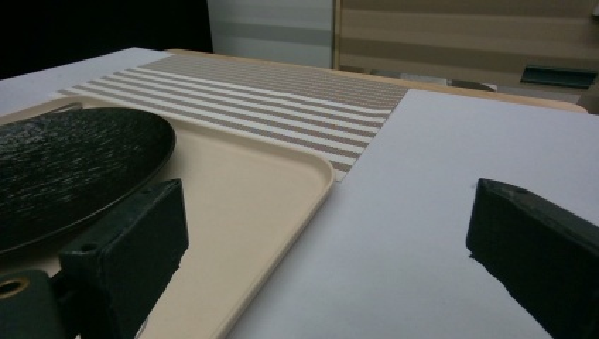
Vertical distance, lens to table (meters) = 0.151
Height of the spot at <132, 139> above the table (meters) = 0.015
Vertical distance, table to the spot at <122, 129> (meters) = 0.017
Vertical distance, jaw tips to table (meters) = 0.082
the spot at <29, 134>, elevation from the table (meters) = 0.018
